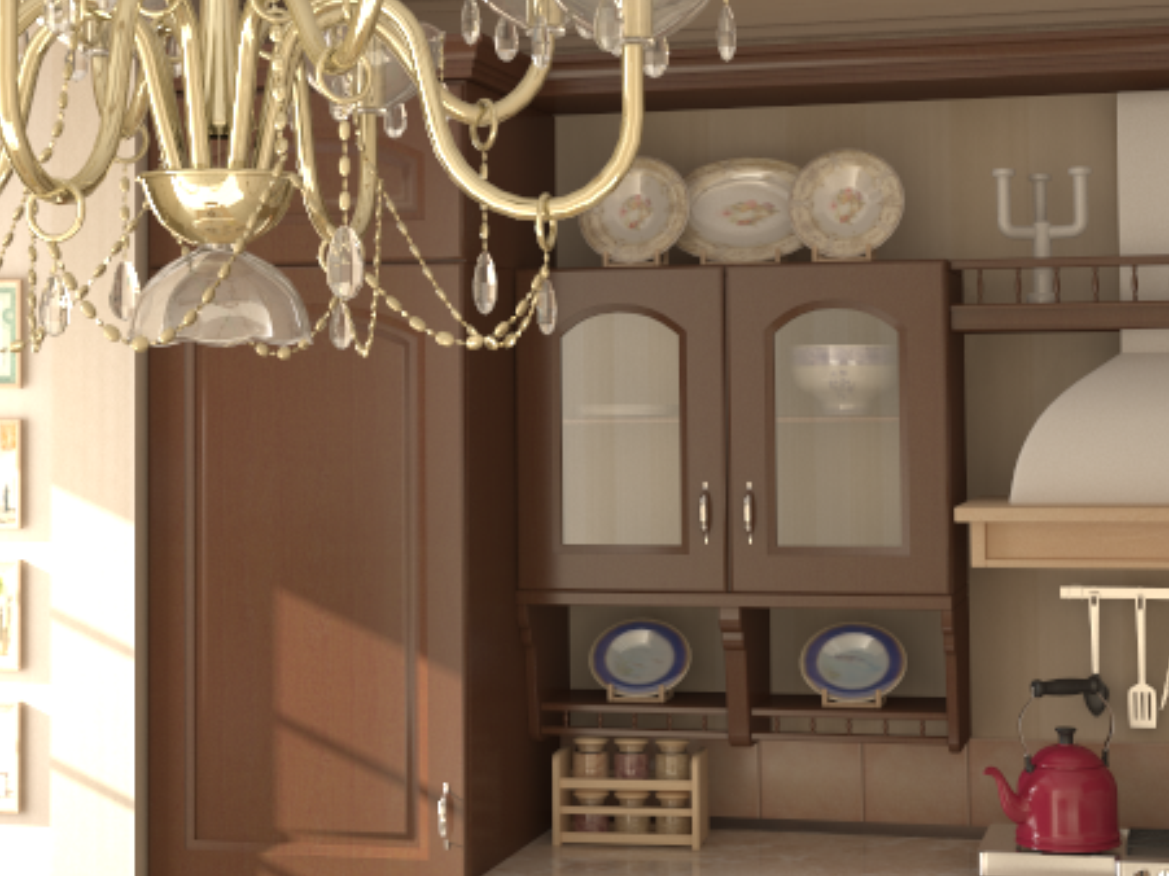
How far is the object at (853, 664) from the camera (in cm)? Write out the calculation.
Edges: (800, 663), (906, 663)
Physical span ≈ 19.9 cm
Apparent span = 906 − 800 = 106 px
Focal length ≈ 2300 px
Depth = focal length × physical span ÷ apparent span = 2300 × 19.9 ÷ 106 = 431.8 cm
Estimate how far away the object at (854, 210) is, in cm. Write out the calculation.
Edges: (790, 203), (904, 203)
Physical span ≈ 21.2 cm
Apparent span = 904 − 790 = 114 px
Depth = focal length × physical span ÷ apparent span = 2300 × 21.2 ÷ 114 = 427.7 cm
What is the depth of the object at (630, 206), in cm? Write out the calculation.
Edges: (599, 254), (680, 174)
Physical span ≈ 21.6 cm
Apparent span = √((680 − 599)² + (254 − 174)²) = 114 px
Depth = focal length × physical span ÷ apparent span = 2300 × 21.6 ÷ 114 = 435.8 cm
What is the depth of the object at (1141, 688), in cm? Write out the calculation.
Edges: (1143, 594), (1142, 730)
Physical span ≈ 25.3 cm
Apparent span = √((1143 − 1142)² + (730 − 594)²) = 136 px
Depth = focal length × physical span ÷ apparent span = 2300 × 25.3 ÷ 136 = 427.9 cm
